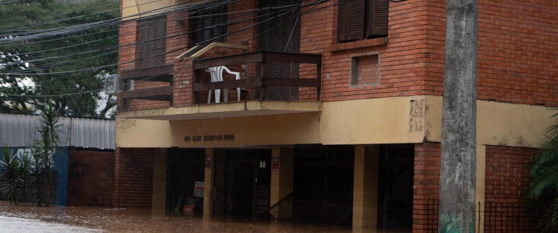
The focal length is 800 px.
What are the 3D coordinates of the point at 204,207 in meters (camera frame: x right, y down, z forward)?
(-1.99, 2.43, 21.38)

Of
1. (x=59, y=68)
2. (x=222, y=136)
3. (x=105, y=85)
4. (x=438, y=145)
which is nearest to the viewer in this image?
(x=438, y=145)

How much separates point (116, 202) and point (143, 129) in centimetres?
250

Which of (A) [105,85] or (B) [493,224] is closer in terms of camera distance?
(B) [493,224]

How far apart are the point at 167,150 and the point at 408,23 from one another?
10.7 m

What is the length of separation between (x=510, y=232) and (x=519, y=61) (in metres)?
3.23

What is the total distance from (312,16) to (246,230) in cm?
465

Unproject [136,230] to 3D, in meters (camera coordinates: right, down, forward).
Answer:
(-2.66, 2.13, 14.98)

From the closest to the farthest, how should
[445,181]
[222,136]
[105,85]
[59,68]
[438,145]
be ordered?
[445,181] → [438,145] → [222,136] → [105,85] → [59,68]

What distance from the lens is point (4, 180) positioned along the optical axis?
23.1 m

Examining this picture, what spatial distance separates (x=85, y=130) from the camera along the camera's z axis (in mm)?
30375

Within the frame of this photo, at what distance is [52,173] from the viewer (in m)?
23.6

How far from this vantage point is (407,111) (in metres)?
14.5

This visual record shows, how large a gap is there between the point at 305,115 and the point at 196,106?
8.20 ft

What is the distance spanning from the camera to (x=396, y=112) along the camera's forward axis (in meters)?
14.7

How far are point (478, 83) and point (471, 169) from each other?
580 centimetres

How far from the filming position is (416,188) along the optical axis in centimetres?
1430

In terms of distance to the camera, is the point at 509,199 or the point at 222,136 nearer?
the point at 509,199

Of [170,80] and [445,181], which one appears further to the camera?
[170,80]

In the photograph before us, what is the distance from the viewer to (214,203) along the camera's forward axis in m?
21.4

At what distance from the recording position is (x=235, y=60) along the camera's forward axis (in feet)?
54.2

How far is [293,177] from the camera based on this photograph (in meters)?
19.4

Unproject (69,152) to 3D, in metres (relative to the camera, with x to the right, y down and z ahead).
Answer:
(-6.22, 1.08, 23.73)
